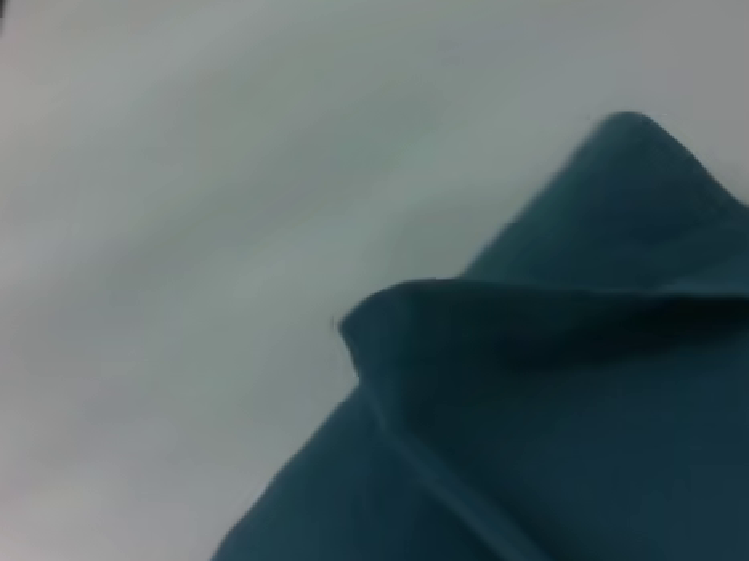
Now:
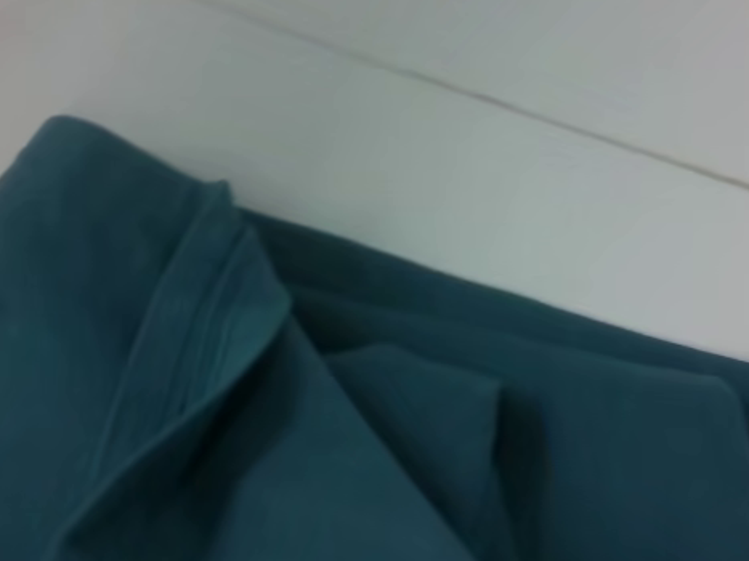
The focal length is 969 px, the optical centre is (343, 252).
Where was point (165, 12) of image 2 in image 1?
[746, 34]
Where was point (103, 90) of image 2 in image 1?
[664, 103]
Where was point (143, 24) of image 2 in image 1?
[718, 43]
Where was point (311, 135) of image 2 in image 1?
out of view
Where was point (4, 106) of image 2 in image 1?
[560, 95]
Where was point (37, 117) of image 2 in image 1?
[592, 115]
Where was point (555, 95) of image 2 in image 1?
out of view
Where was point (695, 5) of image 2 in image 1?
out of view
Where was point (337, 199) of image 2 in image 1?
out of view
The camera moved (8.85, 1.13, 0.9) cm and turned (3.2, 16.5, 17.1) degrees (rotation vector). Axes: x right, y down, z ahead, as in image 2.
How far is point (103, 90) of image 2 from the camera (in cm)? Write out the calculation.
In image 1: (664, 103)
Lens distortion: small
With the camera's turn undone = (664, 103) rotated by (-3.2, -16.5, -17.1) degrees = (330, 120)
Shift in x = 330 − 103 = 227 px
Pixels from centre = 330 − 343 = -13 px
Depth = (focal length × move right − pixels from centre × move ahead) / shift = (969 × 8.85 − (-13) × 0.9) / 227 = (8575.65 − (-11.7)) / 227 = 8587.35 / 227 = 37.8 cm
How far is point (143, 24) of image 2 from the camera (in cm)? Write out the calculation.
In image 1: (718, 43)
Lens distortion: small
With the camera's turn undone = (718, 43) rotated by (-3.2, -16.5, -17.1) degrees = (360, 55)
Shift in x = 360 − 143 = 217 px
Pixels from centre = 360 − 343 = 17 px
Depth = (focal length × move right − pixels from centre × move ahead) / shift = (969 × 8.85 − 17 × 0.9) / 217 = (8575.65 − 15.3) / 217 = 8560.35 / 217 = 39.4 cm
